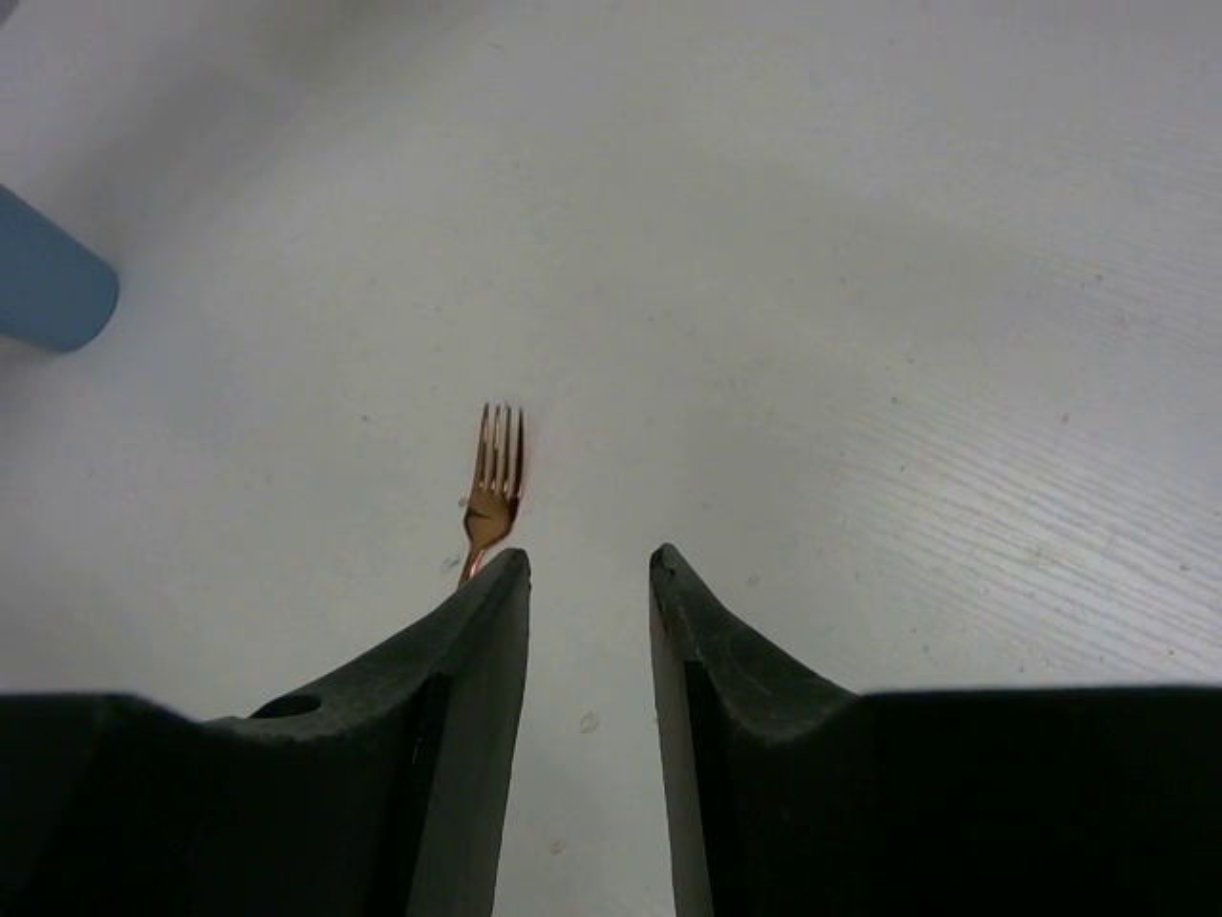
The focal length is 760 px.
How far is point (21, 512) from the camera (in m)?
0.40
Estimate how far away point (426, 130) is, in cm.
39.5
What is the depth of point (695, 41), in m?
0.36
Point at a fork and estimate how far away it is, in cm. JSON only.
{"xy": [495, 488], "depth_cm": 32.6}
